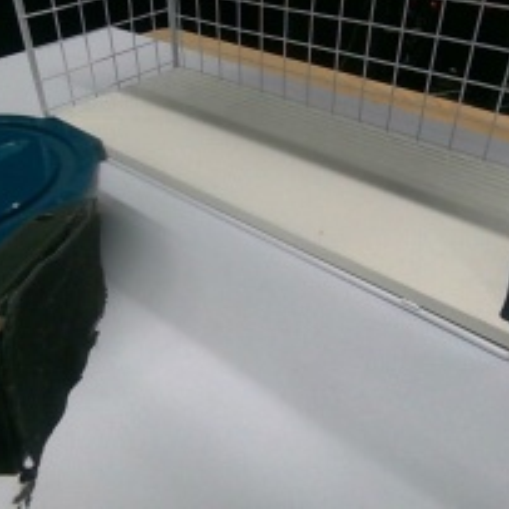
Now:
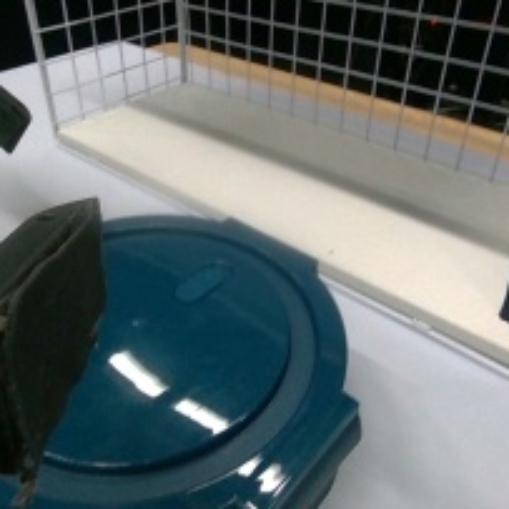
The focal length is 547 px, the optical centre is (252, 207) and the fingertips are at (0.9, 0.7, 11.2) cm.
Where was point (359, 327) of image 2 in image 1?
[346, 305]
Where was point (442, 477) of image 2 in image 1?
[430, 454]
